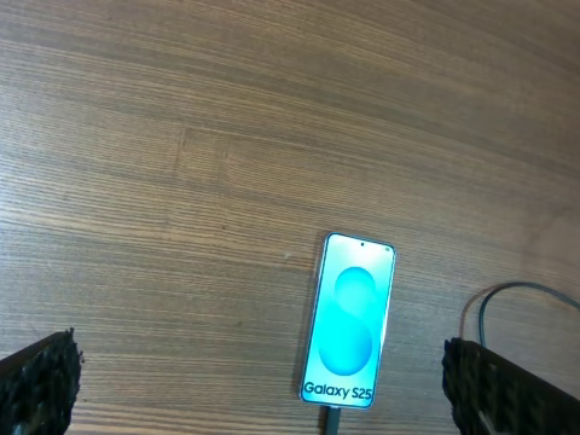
- Quick check: fingertips to the phone at 349,319, along the approach axis, how far (centimetres)? Leave out the unit.
= 19.9
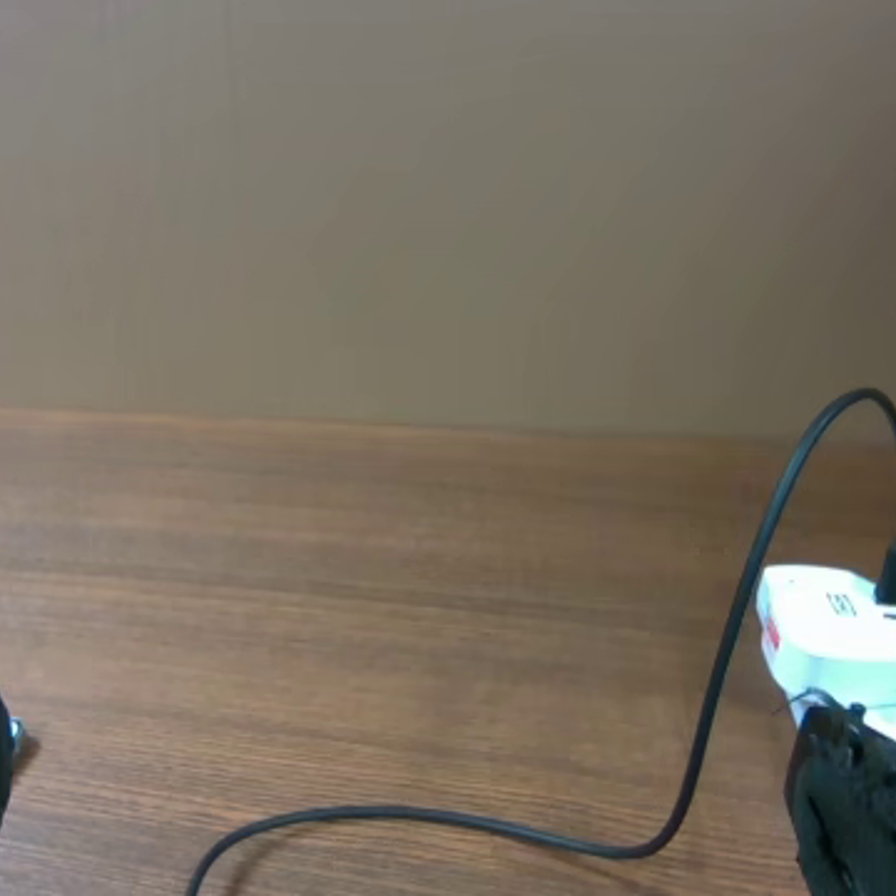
- Quick check: fingertips to the socket at 859,633, along the approach axis, how far (centimetres)? Leave out the unit.
= 18.9
